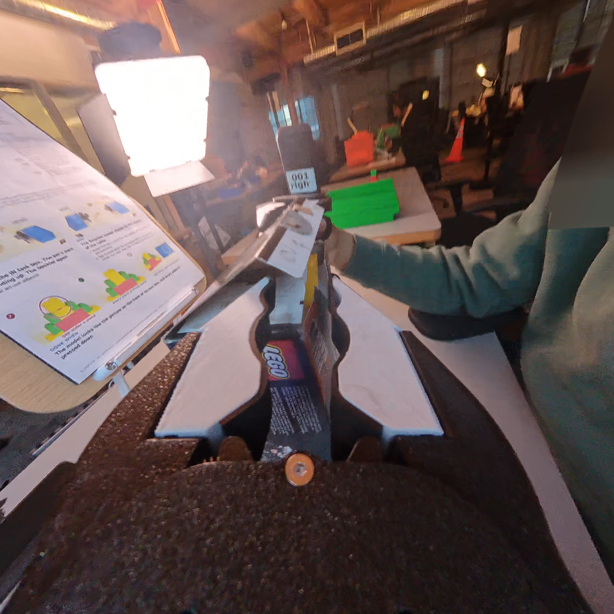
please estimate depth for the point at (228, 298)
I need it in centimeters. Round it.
The camera is 16 cm from the point at (228, 298).

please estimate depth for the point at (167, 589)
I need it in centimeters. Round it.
The camera is 4 cm from the point at (167, 589).

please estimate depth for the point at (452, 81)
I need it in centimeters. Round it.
The camera is 471 cm from the point at (452, 81).

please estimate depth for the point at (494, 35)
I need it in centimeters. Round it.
The camera is 430 cm from the point at (494, 35).

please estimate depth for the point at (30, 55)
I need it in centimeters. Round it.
The camera is 290 cm from the point at (30, 55).

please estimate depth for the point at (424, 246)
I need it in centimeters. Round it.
The camera is 80 cm from the point at (424, 246).

